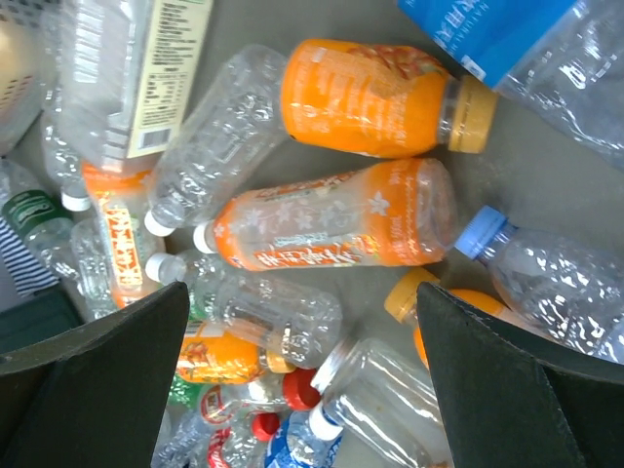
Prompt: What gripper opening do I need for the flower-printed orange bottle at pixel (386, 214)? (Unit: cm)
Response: 5.8

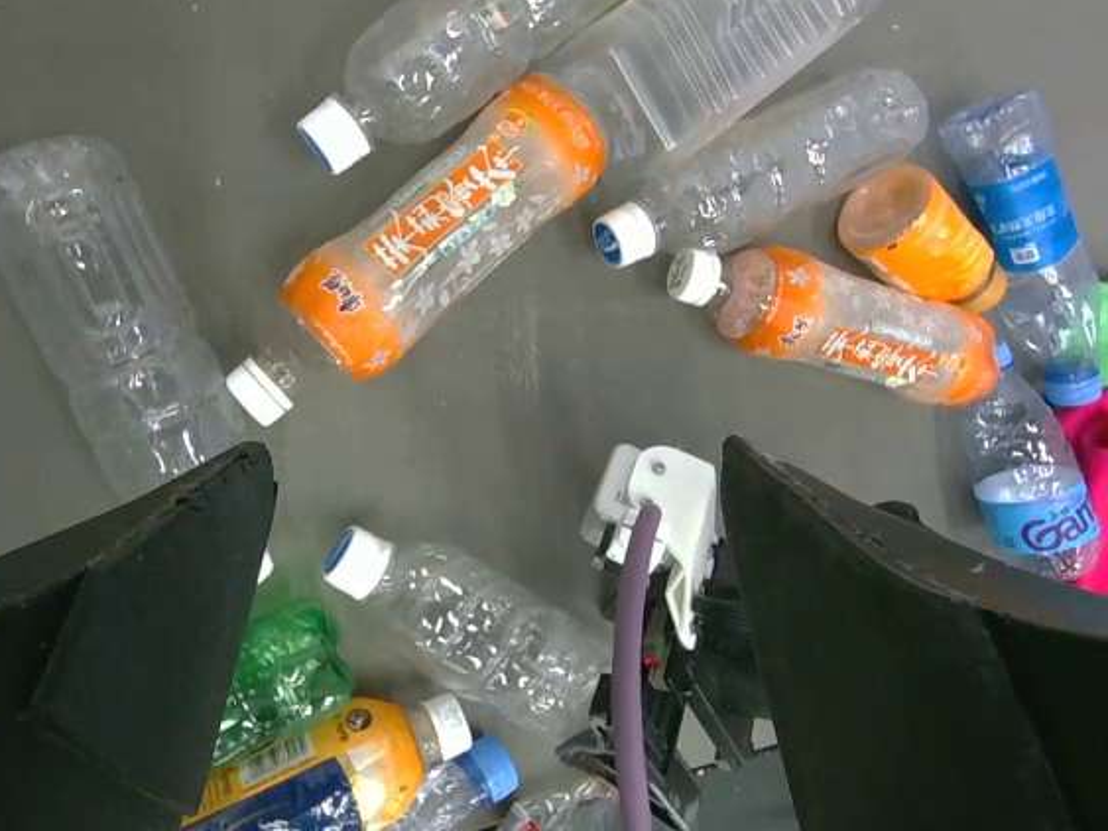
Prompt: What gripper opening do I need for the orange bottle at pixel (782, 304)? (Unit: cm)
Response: 5.4

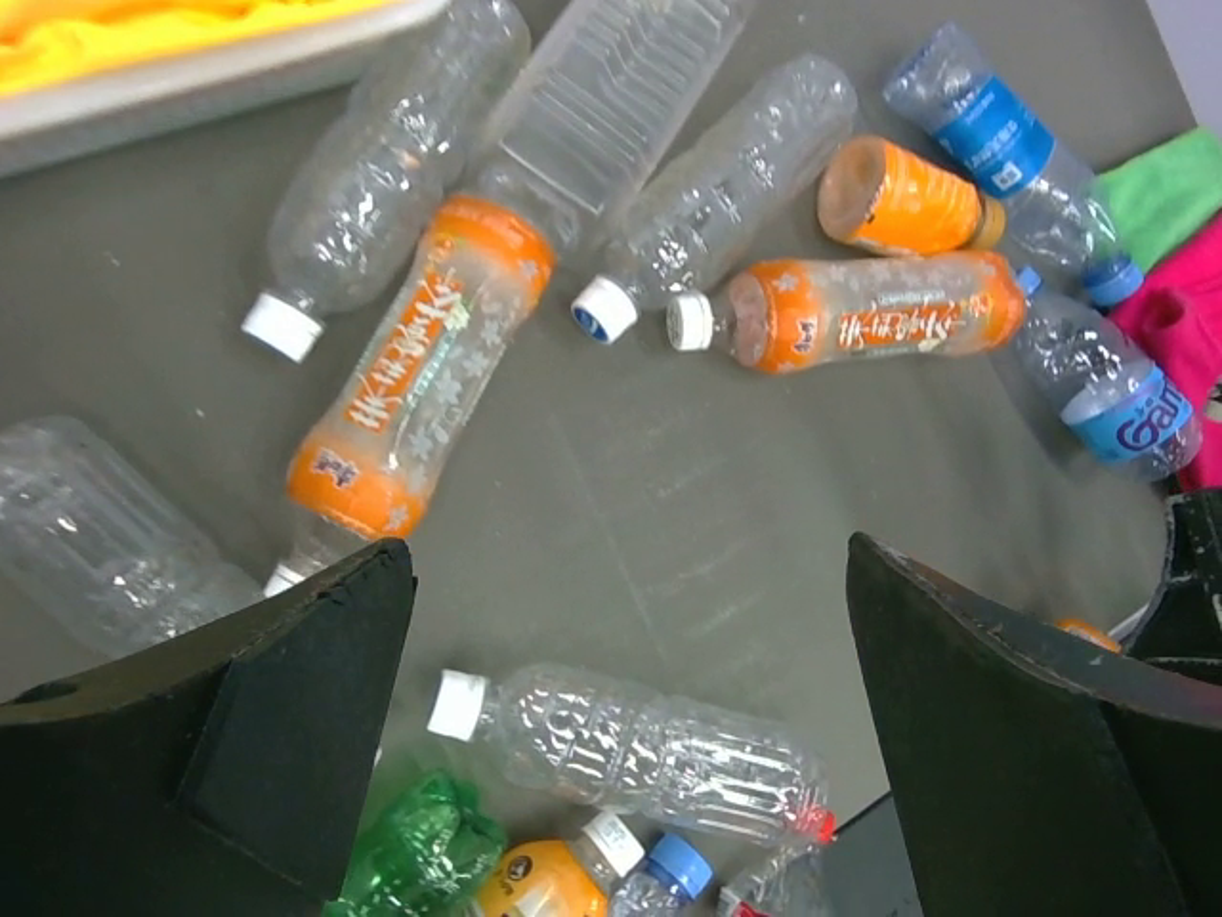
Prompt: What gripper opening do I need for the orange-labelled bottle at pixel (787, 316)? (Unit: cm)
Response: 5.4

